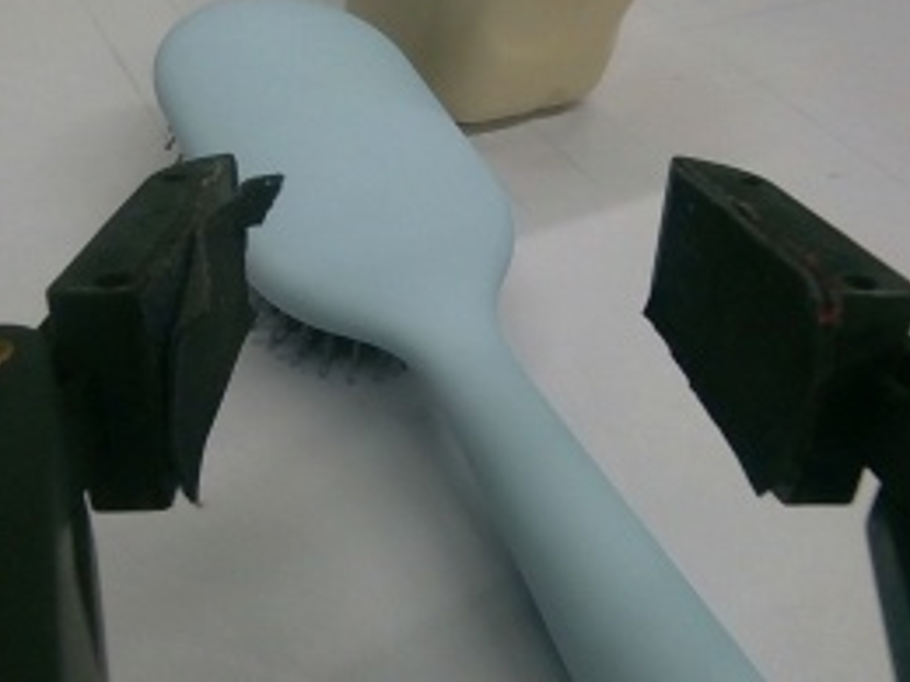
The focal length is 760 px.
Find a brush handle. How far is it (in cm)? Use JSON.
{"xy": [638, 631], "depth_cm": 12.6}
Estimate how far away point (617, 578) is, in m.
0.131
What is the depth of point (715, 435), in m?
0.192
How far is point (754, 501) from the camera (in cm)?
18.0
